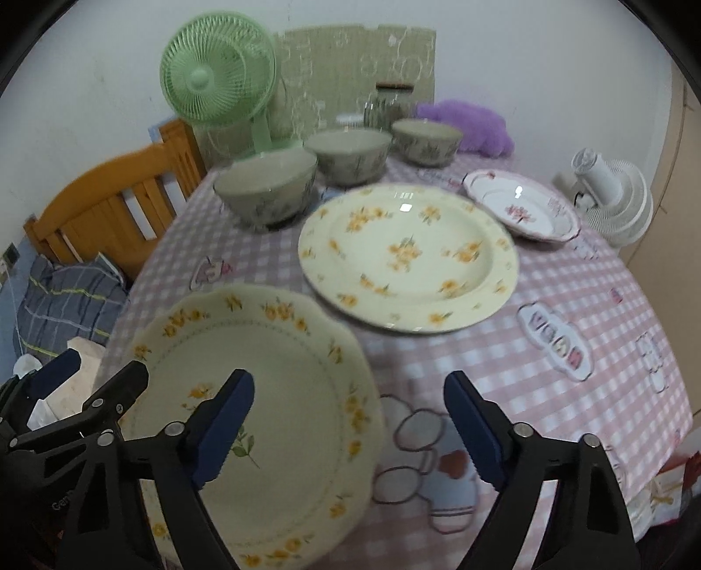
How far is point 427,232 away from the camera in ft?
0.923

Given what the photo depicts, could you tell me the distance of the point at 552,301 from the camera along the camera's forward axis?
0.722 ft

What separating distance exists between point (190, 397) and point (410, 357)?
176mm

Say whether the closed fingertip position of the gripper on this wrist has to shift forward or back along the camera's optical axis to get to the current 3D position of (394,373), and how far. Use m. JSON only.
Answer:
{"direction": "forward", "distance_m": 0.063}

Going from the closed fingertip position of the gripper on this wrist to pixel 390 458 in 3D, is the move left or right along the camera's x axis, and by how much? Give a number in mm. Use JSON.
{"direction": "right", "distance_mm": 26}

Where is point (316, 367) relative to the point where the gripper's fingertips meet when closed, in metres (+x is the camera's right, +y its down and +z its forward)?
(-0.023, 0.010, 0.052)

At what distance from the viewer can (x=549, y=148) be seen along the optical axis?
523 millimetres

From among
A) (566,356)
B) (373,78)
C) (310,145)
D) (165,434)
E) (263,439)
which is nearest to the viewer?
(165,434)

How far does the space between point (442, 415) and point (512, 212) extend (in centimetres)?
29.9

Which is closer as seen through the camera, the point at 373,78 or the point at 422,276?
the point at 422,276

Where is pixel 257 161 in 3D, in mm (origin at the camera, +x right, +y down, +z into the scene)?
(-121, -187, 314)

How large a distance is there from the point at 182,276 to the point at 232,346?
0.145 m

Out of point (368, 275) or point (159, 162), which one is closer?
point (368, 275)

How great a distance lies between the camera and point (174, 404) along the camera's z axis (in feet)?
0.565

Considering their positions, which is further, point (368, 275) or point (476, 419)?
point (368, 275)

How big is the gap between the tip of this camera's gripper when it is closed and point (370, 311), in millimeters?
67

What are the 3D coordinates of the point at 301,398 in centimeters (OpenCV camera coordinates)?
(-3.2, 6.7, 17.5)

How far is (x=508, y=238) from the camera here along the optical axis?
0.766ft

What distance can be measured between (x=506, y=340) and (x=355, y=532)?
0.187 m

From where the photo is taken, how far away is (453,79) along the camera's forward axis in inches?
16.53

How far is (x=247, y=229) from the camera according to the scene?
1.058ft

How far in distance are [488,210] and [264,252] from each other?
262 mm

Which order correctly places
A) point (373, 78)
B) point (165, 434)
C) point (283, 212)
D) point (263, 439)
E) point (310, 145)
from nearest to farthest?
point (165, 434) → point (263, 439) → point (283, 212) → point (310, 145) → point (373, 78)

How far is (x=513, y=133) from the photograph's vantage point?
1.666ft

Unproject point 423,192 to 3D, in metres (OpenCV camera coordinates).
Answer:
(0.089, -0.129, 0.295)

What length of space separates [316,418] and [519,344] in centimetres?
17.5

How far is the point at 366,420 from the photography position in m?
0.142
